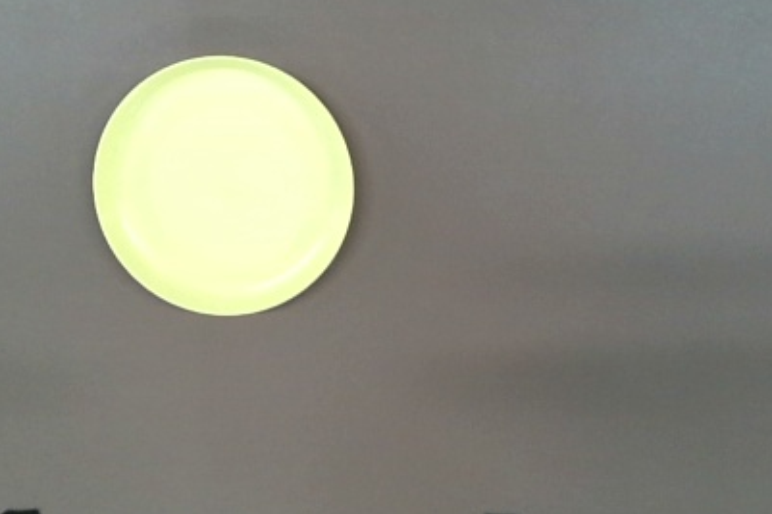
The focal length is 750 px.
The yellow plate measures 7.3 inches across.
